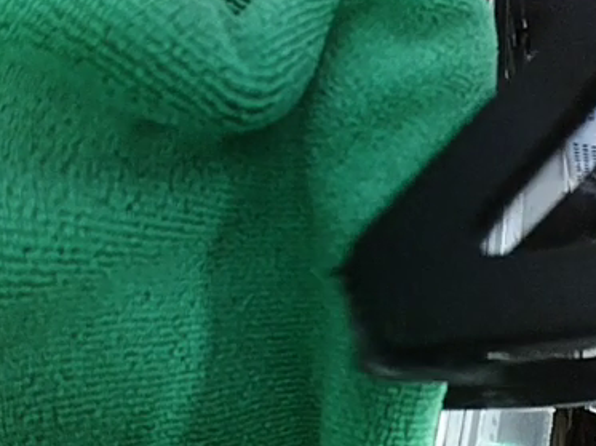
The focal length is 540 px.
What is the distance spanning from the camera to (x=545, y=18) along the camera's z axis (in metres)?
0.36

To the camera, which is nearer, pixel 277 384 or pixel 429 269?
pixel 429 269

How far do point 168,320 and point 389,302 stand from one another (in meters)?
0.04

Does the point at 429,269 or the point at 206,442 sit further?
the point at 206,442

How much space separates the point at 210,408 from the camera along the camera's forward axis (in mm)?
83

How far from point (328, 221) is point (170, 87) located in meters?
0.03

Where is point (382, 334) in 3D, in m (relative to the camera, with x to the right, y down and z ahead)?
(0.010, 0.013, 0.060)

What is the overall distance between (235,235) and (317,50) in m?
0.03

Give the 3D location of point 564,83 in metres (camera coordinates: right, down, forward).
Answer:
(0.032, -0.017, 0.059)

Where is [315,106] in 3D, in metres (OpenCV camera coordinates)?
(0.003, -0.020, 0.089)

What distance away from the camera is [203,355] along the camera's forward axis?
0.08 meters

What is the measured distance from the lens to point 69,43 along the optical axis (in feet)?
0.20

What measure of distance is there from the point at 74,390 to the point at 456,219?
5.5 centimetres

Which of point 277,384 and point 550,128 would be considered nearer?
point 550,128

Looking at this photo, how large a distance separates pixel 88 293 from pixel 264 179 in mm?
35

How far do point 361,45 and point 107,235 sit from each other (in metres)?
0.05

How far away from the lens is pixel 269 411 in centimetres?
8.9

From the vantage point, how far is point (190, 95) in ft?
0.22

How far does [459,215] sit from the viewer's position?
6.1 centimetres

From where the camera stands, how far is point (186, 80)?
67mm

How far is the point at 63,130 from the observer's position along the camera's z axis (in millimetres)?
64
